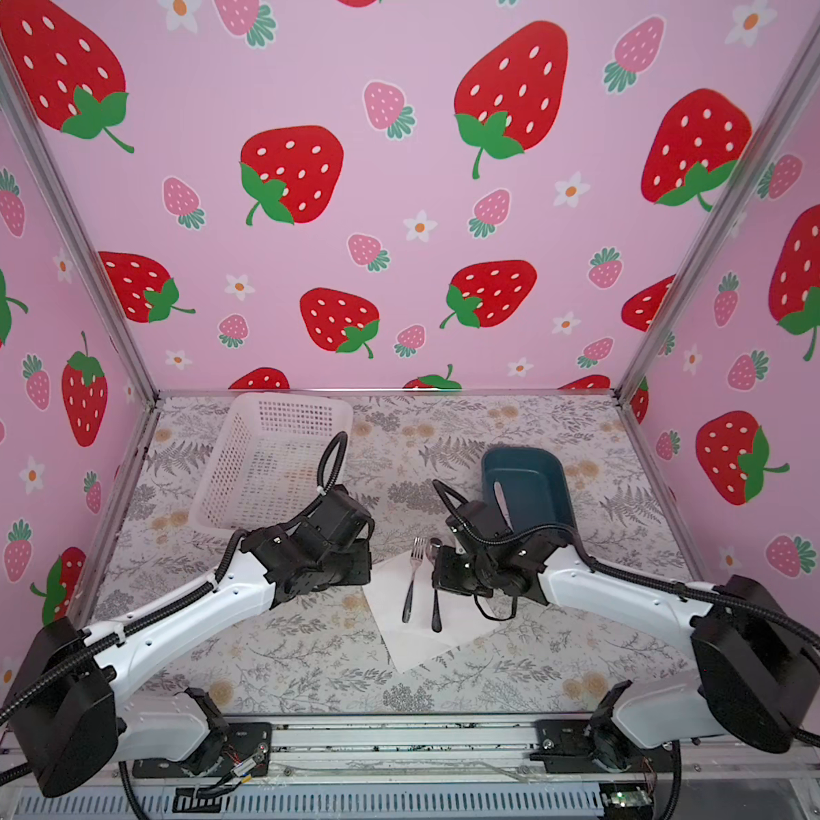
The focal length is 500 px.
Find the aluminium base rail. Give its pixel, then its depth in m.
(322, 767), 0.745 m
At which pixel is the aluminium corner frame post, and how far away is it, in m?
(144, 357), 1.194 m
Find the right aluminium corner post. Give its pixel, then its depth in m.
(693, 296), 1.036 m
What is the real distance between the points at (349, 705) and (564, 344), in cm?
90.7
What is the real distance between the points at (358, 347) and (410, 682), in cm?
72.5
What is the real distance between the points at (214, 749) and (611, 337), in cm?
113.4
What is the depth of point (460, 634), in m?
0.868
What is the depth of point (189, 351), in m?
1.184
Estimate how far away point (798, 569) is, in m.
0.773
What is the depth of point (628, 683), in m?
0.670
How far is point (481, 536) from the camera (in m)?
0.680
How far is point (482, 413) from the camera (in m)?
1.206
